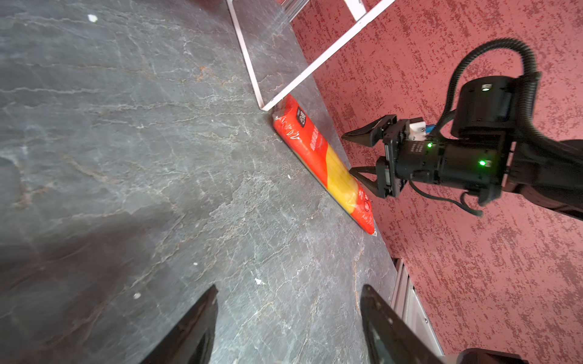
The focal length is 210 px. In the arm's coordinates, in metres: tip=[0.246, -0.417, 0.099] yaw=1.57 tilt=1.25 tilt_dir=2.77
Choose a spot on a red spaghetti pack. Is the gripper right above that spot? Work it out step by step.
Red spaghetti pack: at (296, 129)
Spot straight below the gripper: (193, 313)
Offset right in the picture ≈ 0.081 m
Offset up in the picture ≈ 0.218 m
Picture right, in the arm's axes = (cos(yaw), sin(yaw)) = (cos(1.57), sin(1.57)) = (0.001, 1.000)
Picture up, in the arm's axes = (-sin(yaw), cos(yaw)) = (-1.000, 0.001)
Move = offset right × picture right + offset up × picture up = 0.081 × (0.001, 1.000) + 0.218 × (-1.000, 0.001) = (-0.218, 0.081) m
Target = tip + move = (0.246, -0.417) + (-0.218, 0.081) = (0.028, -0.336) m
Distance to move = √((-0.218)² + 0.081²) = 0.233 m
Lined up (within 0.02 m)? 0.233 ≥ 0.02, so no
